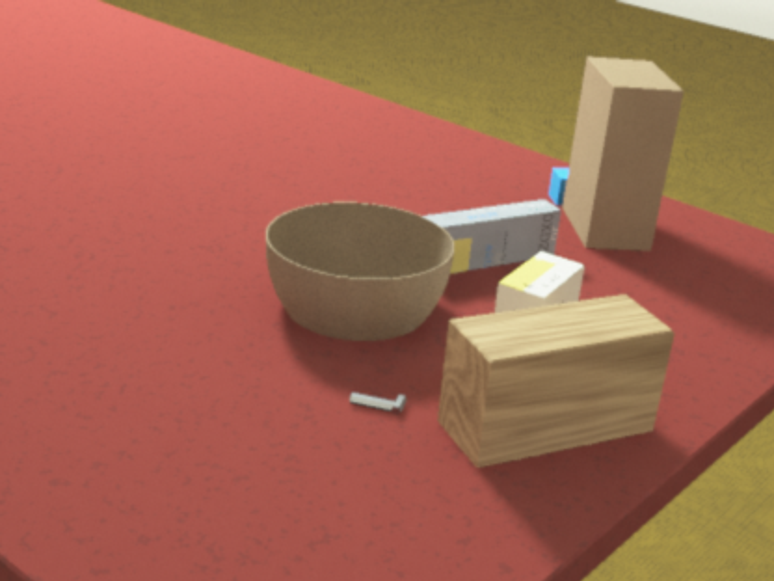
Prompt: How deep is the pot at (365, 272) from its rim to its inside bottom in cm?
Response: 5.9

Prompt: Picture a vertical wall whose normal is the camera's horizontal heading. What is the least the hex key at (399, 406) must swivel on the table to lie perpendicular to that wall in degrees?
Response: 77

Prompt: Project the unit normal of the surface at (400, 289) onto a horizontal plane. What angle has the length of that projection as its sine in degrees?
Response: 87

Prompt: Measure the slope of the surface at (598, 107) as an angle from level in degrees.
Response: 90

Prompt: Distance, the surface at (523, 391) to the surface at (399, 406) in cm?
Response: 10.2

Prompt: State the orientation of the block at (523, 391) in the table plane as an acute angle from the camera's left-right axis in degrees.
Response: 24

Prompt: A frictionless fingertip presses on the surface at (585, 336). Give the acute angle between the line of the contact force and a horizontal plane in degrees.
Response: 88

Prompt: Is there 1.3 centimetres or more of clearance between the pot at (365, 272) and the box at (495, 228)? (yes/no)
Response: no

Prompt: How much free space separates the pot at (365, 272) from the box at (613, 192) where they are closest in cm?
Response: 19.1

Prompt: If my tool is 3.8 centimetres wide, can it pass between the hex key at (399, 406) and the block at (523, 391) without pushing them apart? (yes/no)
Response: no

